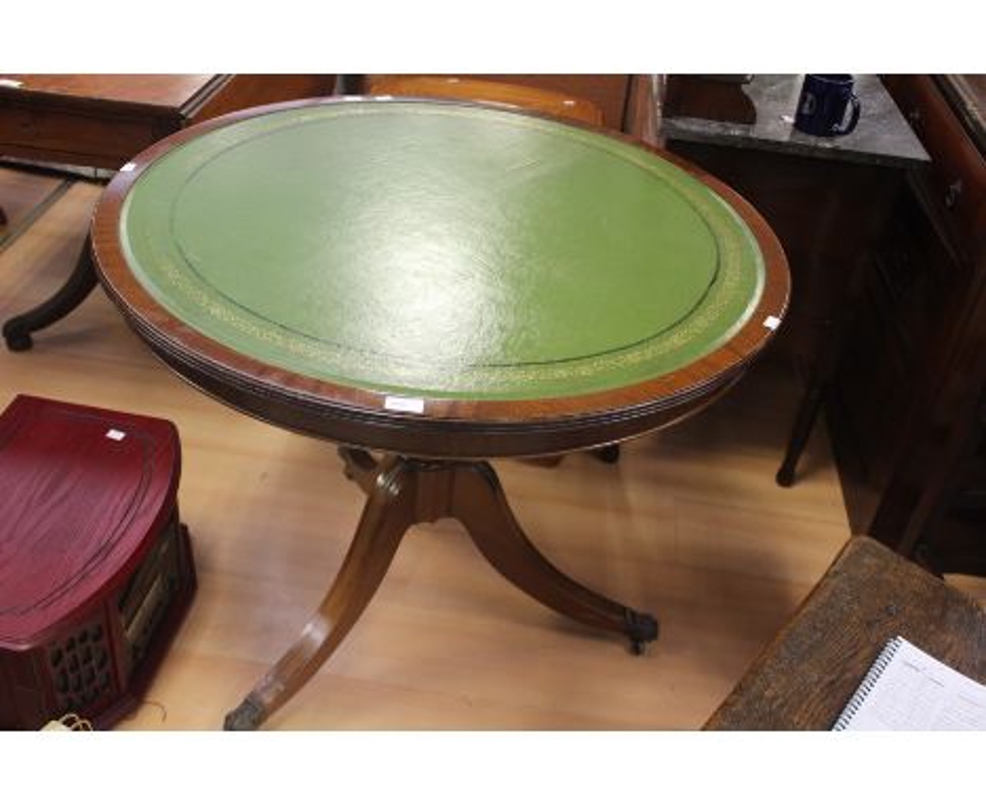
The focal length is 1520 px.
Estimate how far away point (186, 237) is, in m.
1.820
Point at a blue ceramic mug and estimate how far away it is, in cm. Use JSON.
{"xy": [826, 106], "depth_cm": 221.4}
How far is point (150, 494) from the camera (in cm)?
206.5
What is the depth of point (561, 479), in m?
2.591
